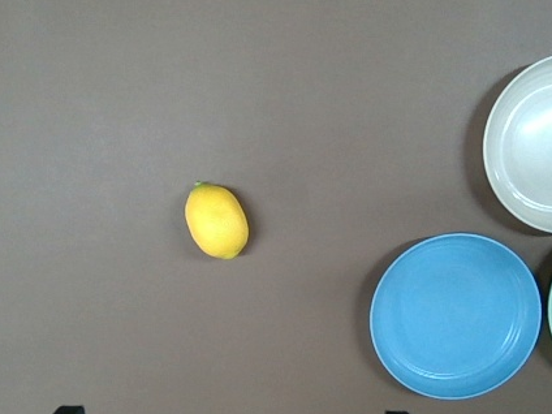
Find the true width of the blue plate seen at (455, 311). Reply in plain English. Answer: About 19.6 cm.
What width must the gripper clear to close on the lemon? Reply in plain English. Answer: Around 6.5 cm, I'd say.
